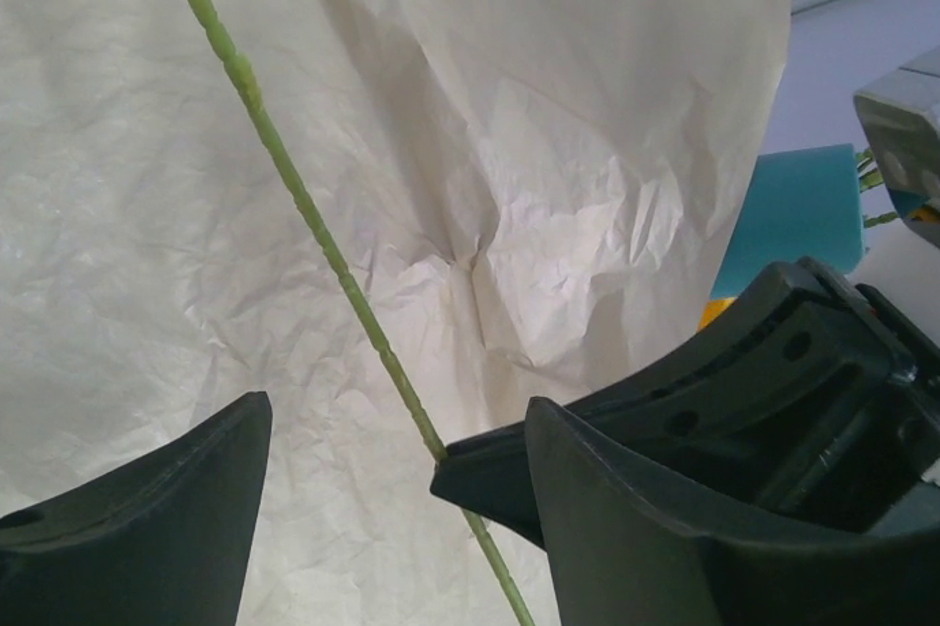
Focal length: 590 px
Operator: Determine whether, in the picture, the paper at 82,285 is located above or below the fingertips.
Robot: above
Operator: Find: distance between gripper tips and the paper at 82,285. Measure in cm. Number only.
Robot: 11.7
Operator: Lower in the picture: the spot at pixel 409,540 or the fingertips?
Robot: the spot at pixel 409,540
